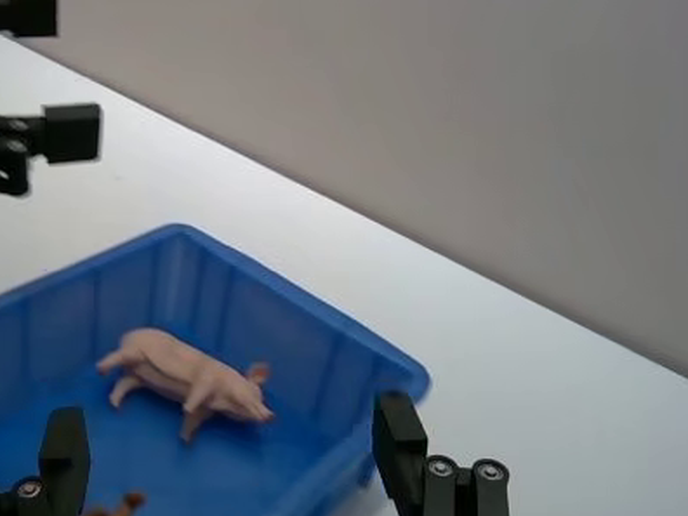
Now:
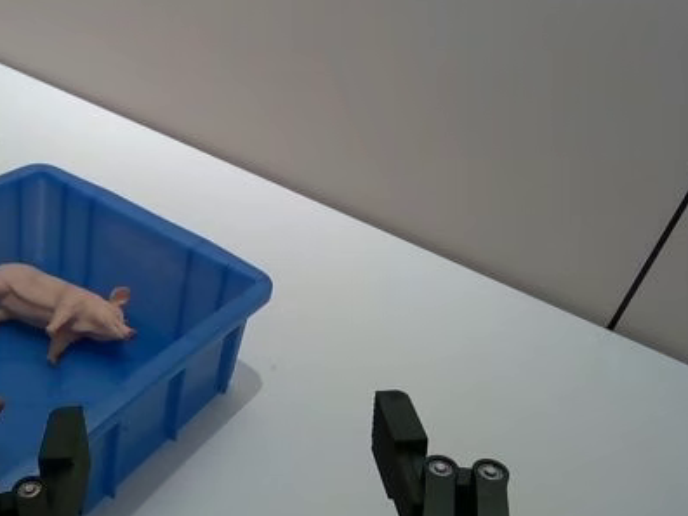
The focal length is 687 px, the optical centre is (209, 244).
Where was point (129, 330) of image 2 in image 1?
[267, 412]
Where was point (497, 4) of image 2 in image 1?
[686, 63]
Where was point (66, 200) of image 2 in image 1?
[204, 264]
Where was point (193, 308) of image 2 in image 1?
[337, 392]
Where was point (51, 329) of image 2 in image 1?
[188, 407]
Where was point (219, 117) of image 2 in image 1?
[350, 165]
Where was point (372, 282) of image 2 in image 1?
[521, 361]
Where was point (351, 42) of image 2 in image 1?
[506, 96]
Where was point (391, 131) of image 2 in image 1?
[546, 193]
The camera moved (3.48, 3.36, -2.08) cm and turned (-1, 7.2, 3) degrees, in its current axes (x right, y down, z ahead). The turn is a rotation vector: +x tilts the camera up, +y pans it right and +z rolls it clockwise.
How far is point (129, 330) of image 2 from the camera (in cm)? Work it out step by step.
In image 1: (267, 412)
Lens distortion: small
With the camera's turn undone = (267, 412) rotated by (1, -7.2, -3) degrees = (189, 398)
Shift in y = 398 - 330 = 68 px
Pixels from centre = 398 - 244 = 154 px
Depth = (focal length * move down - pixels from centre * move ahead) / shift = (687 * 3.36 - 154 * (-2.08)) / 68 = (2308.32 - (-320.32)) / 68 = 2628.64 / 68 = 38.7 cm
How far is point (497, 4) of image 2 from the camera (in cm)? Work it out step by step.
In image 1: (686, 63)
Lens distortion: too large to triangulate
Estimated depth ≈ 47.7 cm
